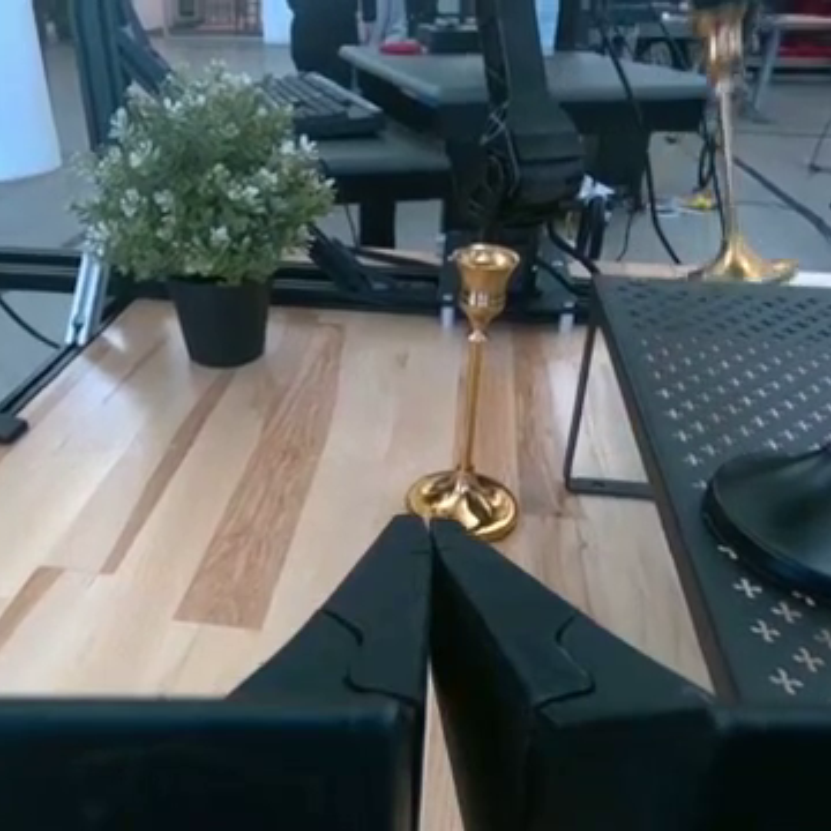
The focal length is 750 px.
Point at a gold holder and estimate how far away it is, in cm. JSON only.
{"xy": [455, 495], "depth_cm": 45.2}
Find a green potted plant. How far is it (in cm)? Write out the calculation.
Location: (208, 185)
Edges: (96, 160), (288, 250)
Size in the image = sqrt((288 - 96)**2 + (250 - 160)**2) = 212 px
Physical size ~ 14.6 cm
Depth = focal length * physical size / size in the image = 750 * 14.6 / 212 = 51.7 cm
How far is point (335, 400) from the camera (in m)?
0.581
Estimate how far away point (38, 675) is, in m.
0.354
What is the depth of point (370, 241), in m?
1.035
